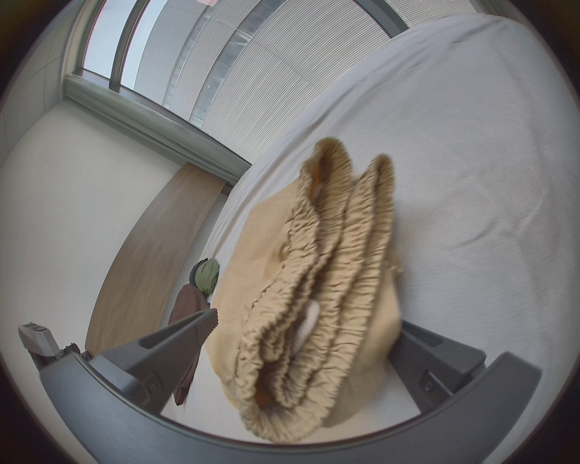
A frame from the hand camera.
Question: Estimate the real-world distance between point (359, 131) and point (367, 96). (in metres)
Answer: 0.124 m

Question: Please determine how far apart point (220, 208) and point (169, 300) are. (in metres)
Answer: 0.775 m

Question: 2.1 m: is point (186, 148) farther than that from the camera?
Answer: nope

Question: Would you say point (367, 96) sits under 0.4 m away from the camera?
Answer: yep

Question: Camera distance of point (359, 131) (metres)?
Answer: 0.185 m

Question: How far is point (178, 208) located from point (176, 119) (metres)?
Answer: 0.701 m

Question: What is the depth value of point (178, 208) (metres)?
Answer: 0.949 m

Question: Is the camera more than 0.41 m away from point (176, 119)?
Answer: yep

